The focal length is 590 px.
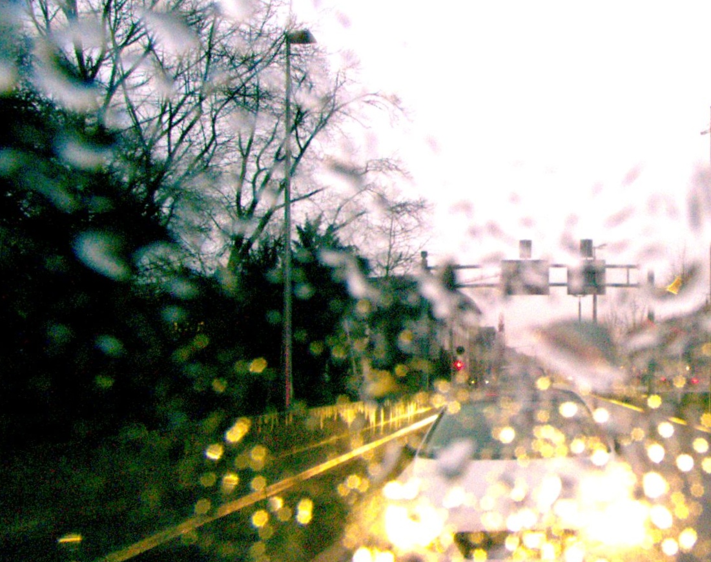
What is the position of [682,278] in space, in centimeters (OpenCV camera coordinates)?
(1269, -39, 2097)

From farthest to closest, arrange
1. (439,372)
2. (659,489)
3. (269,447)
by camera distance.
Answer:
1. (439,372)
2. (269,447)
3. (659,489)

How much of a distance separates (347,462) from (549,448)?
7048 mm

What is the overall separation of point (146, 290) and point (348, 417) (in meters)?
5.06

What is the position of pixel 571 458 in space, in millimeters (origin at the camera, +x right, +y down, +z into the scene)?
(1907, 1558, 4836)

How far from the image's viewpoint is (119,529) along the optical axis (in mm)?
7024

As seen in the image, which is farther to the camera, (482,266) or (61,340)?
(482,266)

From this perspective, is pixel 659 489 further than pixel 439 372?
No

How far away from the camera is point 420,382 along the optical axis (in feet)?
109

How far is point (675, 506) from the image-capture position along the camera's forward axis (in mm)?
6114

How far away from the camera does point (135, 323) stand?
993 centimetres

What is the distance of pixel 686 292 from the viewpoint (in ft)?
70.5

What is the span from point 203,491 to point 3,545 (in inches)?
123

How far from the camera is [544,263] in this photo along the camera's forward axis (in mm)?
28085

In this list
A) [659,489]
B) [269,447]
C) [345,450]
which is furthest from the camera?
[345,450]

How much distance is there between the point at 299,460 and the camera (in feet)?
38.7

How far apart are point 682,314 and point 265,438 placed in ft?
57.6

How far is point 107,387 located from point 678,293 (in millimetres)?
20041

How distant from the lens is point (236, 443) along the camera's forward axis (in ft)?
32.2

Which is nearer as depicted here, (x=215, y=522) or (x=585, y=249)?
(x=215, y=522)

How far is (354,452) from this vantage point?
12.7m

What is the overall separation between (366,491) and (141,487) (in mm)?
2878

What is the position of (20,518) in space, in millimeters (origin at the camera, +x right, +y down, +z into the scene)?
(-2883, 2186, 6133)
